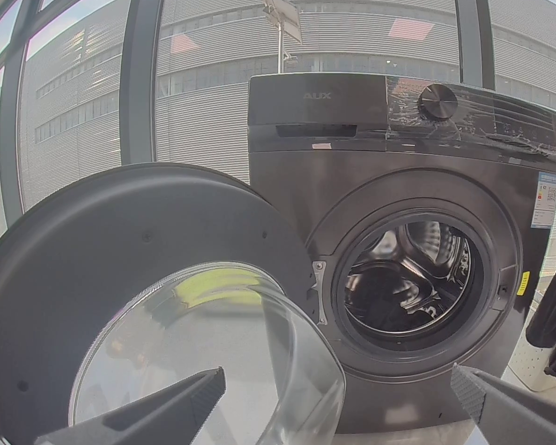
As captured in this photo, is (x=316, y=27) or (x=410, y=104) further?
(x=316, y=27)

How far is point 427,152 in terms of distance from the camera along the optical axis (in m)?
0.322

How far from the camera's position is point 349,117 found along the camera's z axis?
330 mm

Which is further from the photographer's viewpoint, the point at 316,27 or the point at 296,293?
the point at 316,27

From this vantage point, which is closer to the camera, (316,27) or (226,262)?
(226,262)

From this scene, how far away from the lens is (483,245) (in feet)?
1.096

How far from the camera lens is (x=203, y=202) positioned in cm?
20.1

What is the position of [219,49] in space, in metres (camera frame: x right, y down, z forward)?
(-0.308, -0.816, 1.044)

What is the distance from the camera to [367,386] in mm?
450

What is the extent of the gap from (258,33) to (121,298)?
4.113ft

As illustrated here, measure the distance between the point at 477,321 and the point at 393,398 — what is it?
0.904 feet

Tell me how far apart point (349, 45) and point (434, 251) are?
3.066 feet

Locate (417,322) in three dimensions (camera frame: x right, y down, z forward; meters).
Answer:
(0.359, 0.263, 0.535)

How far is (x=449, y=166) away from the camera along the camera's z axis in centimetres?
31.9

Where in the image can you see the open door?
(146, 309)

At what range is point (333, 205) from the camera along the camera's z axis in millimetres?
374

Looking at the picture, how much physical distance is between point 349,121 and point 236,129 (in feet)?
2.761

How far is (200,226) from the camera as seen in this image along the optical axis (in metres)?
0.200
